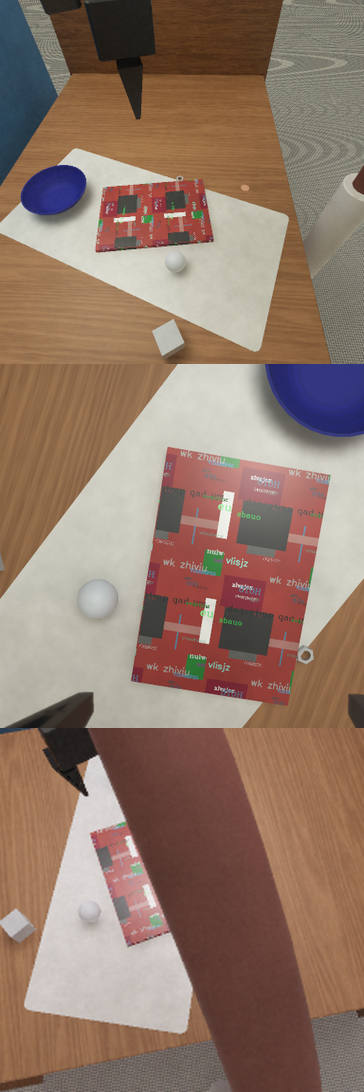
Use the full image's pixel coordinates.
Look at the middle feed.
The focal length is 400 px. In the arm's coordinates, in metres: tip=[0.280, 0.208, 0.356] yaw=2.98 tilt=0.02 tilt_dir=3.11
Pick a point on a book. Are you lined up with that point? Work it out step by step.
Book: pixel (229, 576)
Spot straight below the gripper: (215, 579)
Offset right in the image ≈ 0.014 m
Offset up in the image ≈ 0.003 m
Image right, in the arm's axes = (cos(yaw), sin(yaw)) = (cos(2.98), sin(2.98)) = (-0.987, 0.161)
Image up, in the arm's axes = (-sin(yaw), cos(yaw)) = (-0.161, -0.987)
Move = offset right × image right + offset up × image up = 0.014 × (-0.987, 0.161) + 0.003 × (-0.161, -0.987) = (-0.014, -0.001) m
New position = tip + move = (0.280, 0.208) + (-0.014, -0.001) = (0.266, 0.207) m
Length of the move = √((-0.014)² + (-0.001)²) = 0.014 m
Lined up (within 0.02 m)? 0.014 < 0.02, so yes
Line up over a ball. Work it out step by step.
Ball: pixel (97, 598)
Spot straight below the gripper: (215, 579)
Offset right in the image ≈ -0.113 m
Offset up in the image ≈ -0.014 m
Image right, in the arm's axes = (cos(yaw), sin(yaw)) = (cos(2.98), sin(2.98)) = (-0.987, 0.161)
Image up, in the arm's axes = (-sin(yaw), cos(yaw)) = (-0.161, -0.987)
Move = offset right × image right + offset up × image up = -0.113 × (-0.987, 0.161) + (-0.014) × (-0.161, -0.987) = (0.114, -0.004) m
New position = tip + move = (0.280, 0.208) + (0.114, -0.004) = (0.394, 0.204) m
Length of the move = √(0.114² + (-0.004)²) = 0.114 m
Already lined up (within 0.02 m)? 0.114 ≥ 0.02, so no
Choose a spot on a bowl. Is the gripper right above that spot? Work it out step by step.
Bowl: pixel (343, 386)
Spot straight below the gripper: (215, 579)
Offset right in the image ≈ 0.129 m
Offset up in the image ≈ 0.195 m
Image right, in the arm's axes = (cos(yaw), sin(yaw)) = (cos(2.98), sin(2.98)) = (-0.987, 0.161)
Image up, in the arm's axes = (-sin(yaw), cos(yaw)) = (-0.161, -0.987)
Move = offset right × image right + offset up × image up = 0.129 × (-0.987, 0.161) + 0.195 × (-0.161, -0.987) = (-0.159, -0.172) m
New position = tip + move = (0.280, 0.208) + (-0.159, -0.172) = (0.121, 0.036) m
Length of the move = √((-0.159)² + (-0.172)²) = 0.234 m
Lined up (within 0.02 m)? 0.234 ≥ 0.02, so no
